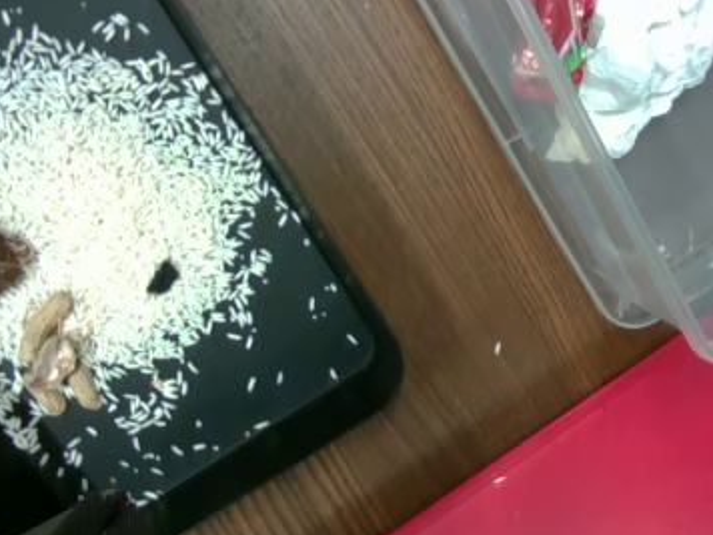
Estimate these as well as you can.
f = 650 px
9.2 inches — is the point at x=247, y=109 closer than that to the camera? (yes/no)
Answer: No.
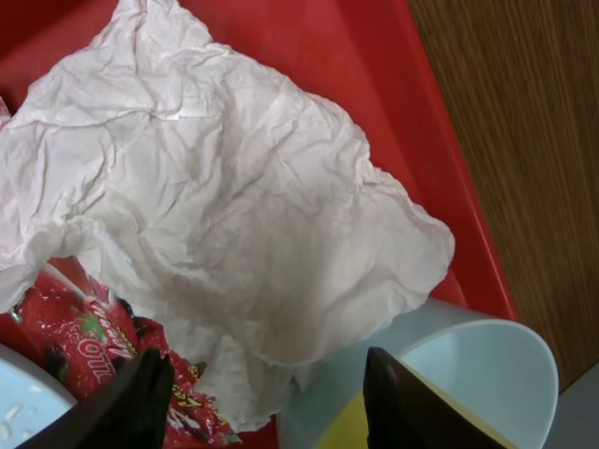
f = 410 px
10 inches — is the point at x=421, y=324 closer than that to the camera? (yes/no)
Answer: Yes.
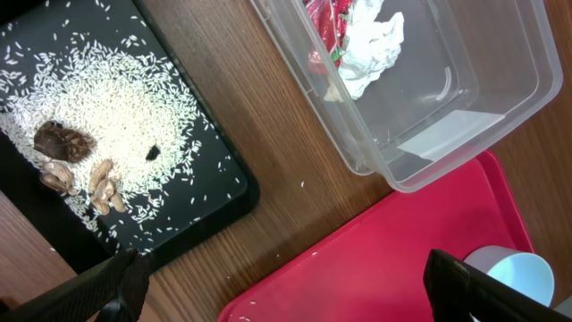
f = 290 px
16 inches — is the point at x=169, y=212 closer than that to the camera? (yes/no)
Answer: Yes.
